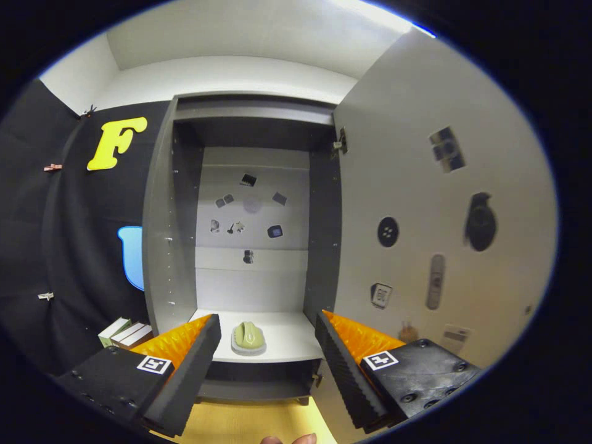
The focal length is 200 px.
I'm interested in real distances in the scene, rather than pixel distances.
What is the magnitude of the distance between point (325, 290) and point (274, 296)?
0.666ft

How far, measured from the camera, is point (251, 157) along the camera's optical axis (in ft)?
1.986

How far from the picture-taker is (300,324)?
1.596 ft

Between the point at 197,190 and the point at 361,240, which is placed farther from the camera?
the point at 197,190

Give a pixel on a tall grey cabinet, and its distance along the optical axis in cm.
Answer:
[158, 246], 29.7 cm

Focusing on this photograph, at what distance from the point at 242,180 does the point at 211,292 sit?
407 mm

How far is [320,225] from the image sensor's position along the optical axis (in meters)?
0.520

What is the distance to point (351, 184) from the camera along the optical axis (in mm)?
366

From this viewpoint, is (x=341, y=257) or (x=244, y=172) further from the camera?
(x=244, y=172)

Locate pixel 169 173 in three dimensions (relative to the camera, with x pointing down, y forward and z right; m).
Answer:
(-0.116, 0.338, -0.248)

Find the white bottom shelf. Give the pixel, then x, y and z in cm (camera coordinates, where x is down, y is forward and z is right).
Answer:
(293, 342), at (30.9, 38.0, 0.6)

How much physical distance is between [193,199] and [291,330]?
0.485 metres

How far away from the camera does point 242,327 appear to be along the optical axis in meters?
0.385

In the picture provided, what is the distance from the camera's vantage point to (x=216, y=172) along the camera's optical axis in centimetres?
57.7

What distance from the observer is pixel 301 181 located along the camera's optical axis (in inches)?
25.04

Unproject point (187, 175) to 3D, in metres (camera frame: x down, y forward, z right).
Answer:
(-0.140, 0.448, -0.269)

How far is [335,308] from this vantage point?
1.246ft

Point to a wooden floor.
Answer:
[244,422]

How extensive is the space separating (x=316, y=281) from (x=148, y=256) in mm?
402

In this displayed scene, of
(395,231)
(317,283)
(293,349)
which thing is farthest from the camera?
(317,283)
